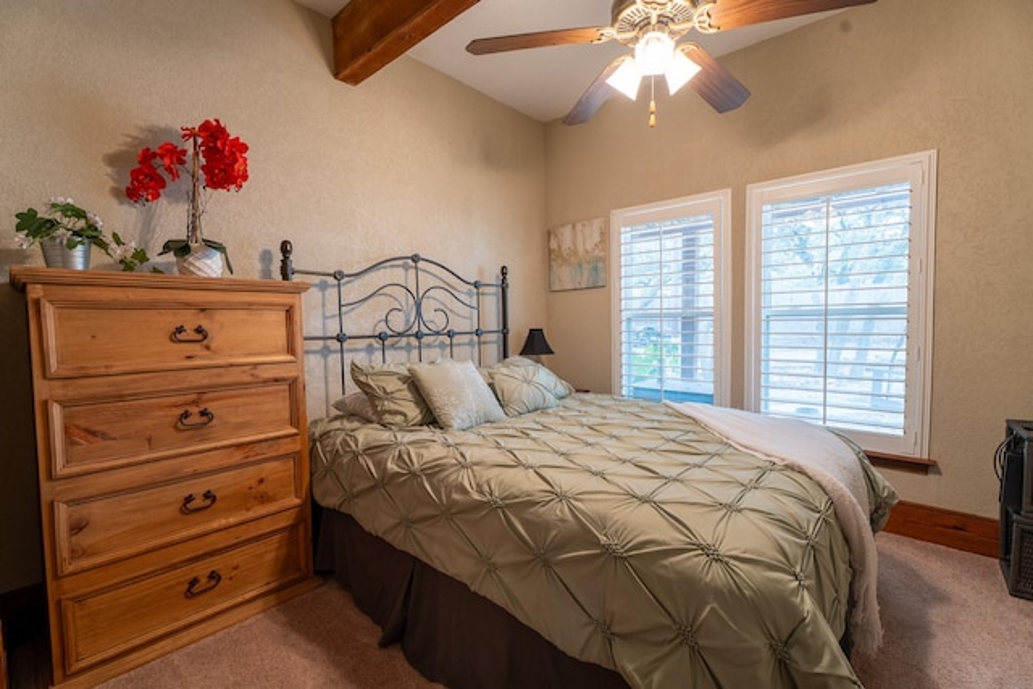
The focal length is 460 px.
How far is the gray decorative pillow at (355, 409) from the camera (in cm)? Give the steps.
Edge pixels: (332, 404), (378, 418)
Real span: about 23.6 cm
Apparent span = sqrt((378 - 332)^2 + (418 - 404)^2) = 48 px
Distance = focal length * real span / apparent span = 460 * 23.6 / 48 = 226.2 cm
